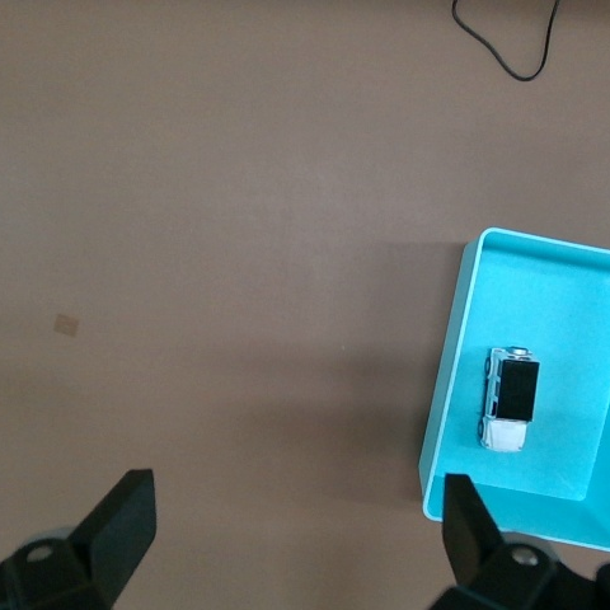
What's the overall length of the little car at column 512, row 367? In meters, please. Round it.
0.12 m
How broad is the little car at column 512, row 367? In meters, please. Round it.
0.05 m
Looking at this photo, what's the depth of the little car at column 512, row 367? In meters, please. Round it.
0.55 m
